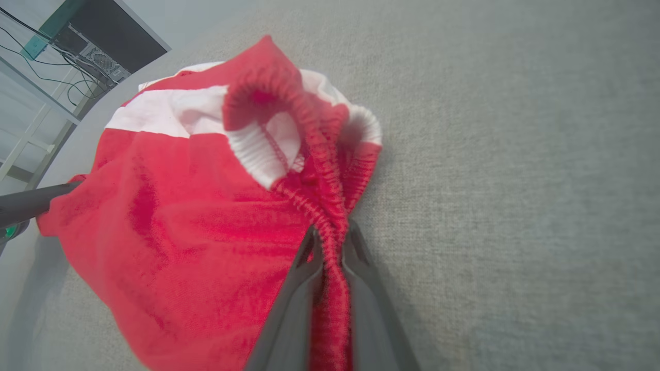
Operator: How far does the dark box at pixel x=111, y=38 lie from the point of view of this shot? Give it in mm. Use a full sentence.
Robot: The estimated depth of the dark box at pixel x=111, y=38 from the camera is 1117 millimetres.
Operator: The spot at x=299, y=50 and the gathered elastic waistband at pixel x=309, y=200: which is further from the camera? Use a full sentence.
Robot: In this photo, of the spot at x=299, y=50 and the gathered elastic waistband at pixel x=309, y=200, the more distant one is the spot at x=299, y=50.
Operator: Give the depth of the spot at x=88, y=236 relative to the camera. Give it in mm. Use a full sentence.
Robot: The spot at x=88, y=236 lies at roughly 182 millimetres from the camera.
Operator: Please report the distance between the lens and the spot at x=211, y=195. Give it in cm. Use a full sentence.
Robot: The camera sees the spot at x=211, y=195 at a depth of 14.1 centimetres.
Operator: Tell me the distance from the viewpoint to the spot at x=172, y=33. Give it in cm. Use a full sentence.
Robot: The spot at x=172, y=33 appears at a camera distance of 69.6 centimetres.
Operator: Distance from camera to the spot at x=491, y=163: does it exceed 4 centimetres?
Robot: yes
